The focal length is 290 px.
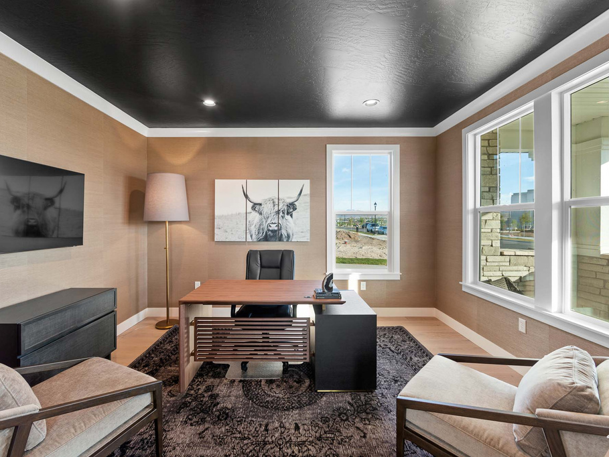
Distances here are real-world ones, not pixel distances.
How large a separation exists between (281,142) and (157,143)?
66.5 inches

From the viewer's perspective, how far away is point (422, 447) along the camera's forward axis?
51.7 inches

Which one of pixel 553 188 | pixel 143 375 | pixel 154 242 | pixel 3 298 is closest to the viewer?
pixel 143 375

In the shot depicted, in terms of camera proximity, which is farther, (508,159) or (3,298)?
(508,159)

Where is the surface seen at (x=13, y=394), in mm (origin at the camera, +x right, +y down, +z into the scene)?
(-1107, 630, 1069)

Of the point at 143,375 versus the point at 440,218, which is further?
the point at 440,218

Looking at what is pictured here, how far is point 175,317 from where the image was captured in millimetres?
3859

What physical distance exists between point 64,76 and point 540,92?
3927 millimetres

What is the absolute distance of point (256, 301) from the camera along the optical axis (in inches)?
86.6

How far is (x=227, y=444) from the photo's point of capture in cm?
169

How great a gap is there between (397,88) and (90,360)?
3.24 meters

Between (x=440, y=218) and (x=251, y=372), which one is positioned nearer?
(x=251, y=372)

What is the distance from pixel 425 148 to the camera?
408cm

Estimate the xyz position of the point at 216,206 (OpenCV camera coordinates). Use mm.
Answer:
(-1200, -295, 3940)

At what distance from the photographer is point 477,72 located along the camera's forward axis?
256 centimetres

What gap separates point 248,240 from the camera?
3.97m

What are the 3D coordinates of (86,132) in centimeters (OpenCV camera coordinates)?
(-212, -93, 276)

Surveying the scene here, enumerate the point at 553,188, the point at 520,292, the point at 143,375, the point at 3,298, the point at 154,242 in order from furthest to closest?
the point at 154,242 → the point at 520,292 → the point at 553,188 → the point at 3,298 → the point at 143,375

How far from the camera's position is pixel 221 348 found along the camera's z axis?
91.2 inches

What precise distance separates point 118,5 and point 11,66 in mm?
1077

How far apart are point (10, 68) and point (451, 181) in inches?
169

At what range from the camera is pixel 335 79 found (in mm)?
2625

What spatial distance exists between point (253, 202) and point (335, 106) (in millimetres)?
1613
